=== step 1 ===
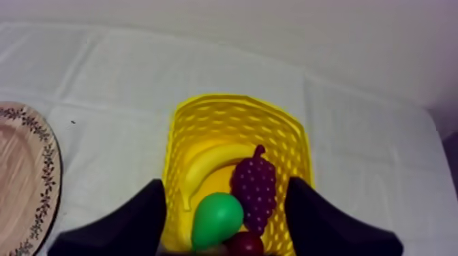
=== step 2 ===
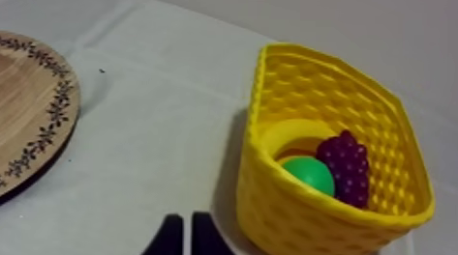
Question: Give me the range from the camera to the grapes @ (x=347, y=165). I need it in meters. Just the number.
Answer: 0.364

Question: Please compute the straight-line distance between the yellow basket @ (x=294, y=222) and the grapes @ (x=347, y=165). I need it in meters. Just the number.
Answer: 0.125

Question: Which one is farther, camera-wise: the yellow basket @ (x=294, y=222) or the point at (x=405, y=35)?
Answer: point at (x=405, y=35)

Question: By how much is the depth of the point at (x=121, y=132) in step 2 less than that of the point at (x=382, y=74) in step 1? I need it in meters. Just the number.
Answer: 0.187

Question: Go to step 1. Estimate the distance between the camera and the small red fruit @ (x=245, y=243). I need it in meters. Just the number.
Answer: 0.279

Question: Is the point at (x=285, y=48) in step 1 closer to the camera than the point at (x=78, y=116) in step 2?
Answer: no

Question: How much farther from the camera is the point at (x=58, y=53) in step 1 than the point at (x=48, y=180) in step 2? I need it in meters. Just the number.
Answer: 0.120

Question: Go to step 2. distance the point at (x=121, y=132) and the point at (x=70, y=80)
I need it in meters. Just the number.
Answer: 0.090

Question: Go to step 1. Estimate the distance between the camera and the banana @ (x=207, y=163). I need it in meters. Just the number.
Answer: 0.358

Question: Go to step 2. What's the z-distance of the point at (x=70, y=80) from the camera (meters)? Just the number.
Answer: 0.390

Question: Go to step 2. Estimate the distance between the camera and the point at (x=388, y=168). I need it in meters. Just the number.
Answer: 0.369

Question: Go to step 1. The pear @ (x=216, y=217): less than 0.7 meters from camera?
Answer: yes

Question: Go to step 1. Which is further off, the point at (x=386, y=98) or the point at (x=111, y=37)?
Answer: point at (x=386, y=98)

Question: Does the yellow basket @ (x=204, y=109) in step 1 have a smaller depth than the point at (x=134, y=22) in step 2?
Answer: yes

